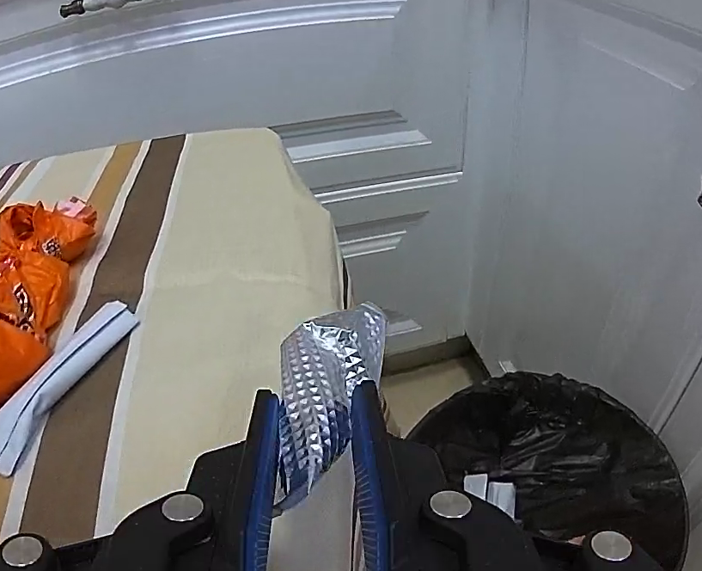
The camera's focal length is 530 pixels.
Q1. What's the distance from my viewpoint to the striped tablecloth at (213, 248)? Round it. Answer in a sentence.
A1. In camera coordinates, the striped tablecloth at (213, 248) has a depth of 11 inches.

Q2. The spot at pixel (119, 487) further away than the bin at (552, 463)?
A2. nope

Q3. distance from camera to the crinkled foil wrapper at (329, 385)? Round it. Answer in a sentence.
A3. By my estimate, the crinkled foil wrapper at (329, 385) is 5 inches from the camera.

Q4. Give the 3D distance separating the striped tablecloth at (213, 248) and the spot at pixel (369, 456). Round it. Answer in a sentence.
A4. The distance from the striped tablecloth at (213, 248) to the spot at pixel (369, 456) is 8 inches.

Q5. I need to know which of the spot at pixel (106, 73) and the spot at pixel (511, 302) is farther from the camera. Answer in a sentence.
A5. Seen from the camera, of the spot at pixel (106, 73) and the spot at pixel (511, 302) the further one is the spot at pixel (511, 302).

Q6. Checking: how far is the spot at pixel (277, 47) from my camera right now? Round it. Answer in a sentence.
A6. Looking through the camera, the spot at pixel (277, 47) is about 20 inches away.

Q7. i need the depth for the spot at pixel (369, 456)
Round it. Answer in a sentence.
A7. By my estimate, the spot at pixel (369, 456) is 4 inches from the camera.

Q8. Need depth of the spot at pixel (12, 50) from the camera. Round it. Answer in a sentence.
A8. Looking through the camera, the spot at pixel (12, 50) is about 17 inches away.

